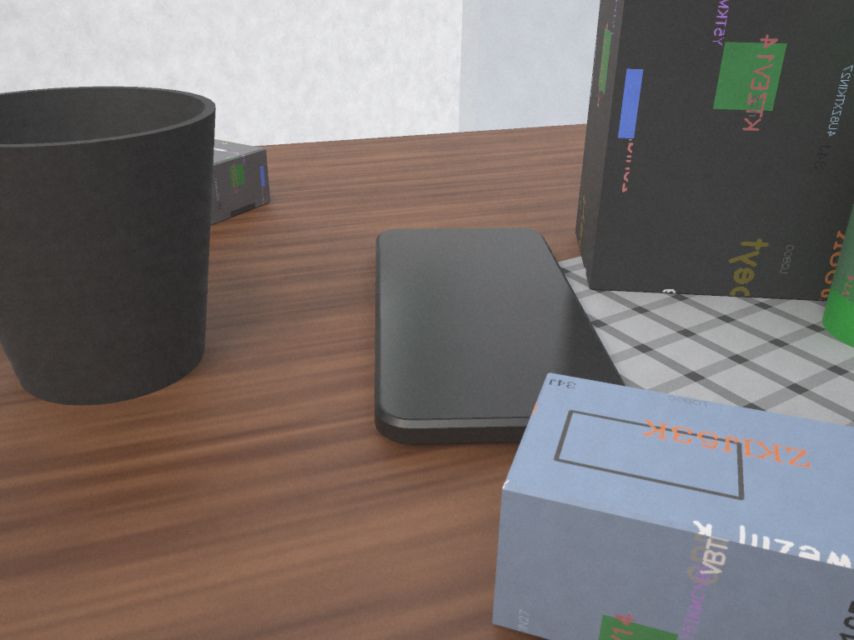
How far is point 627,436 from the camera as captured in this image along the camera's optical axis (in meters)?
0.151

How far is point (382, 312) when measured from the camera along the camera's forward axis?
261mm

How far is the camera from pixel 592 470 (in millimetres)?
141

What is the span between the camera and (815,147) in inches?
10.54

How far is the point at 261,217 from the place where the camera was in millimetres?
375

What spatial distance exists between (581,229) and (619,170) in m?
0.058

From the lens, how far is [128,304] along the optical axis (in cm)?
21.0

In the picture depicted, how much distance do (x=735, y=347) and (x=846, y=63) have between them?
0.335ft

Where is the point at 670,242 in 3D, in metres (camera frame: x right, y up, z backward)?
(0.093, 0.030, -0.288)

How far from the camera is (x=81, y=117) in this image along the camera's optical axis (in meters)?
0.248

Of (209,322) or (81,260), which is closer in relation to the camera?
(81,260)

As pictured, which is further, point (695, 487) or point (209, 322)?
point (209, 322)

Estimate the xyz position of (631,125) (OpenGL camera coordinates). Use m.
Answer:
(0.073, 0.070, -0.270)

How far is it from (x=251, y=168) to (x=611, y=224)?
186 mm

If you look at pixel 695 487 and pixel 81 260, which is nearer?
pixel 695 487

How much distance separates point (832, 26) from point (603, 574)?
209mm

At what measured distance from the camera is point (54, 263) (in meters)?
0.196

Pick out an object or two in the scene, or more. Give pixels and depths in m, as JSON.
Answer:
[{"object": "cup", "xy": [104, 239], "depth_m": 0.197}]
